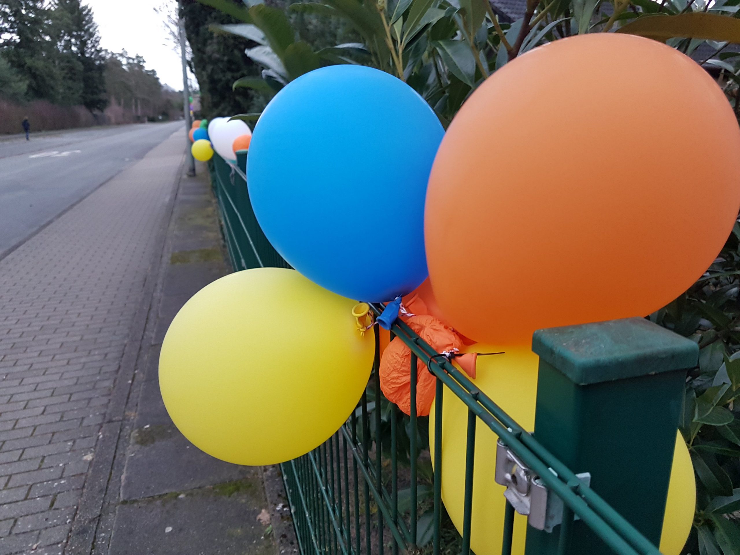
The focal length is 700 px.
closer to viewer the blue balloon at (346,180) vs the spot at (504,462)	spot at (504,462)
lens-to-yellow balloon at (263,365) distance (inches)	26.5
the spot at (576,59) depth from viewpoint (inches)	19.4
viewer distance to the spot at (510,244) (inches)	19.5
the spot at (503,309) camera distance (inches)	20.5
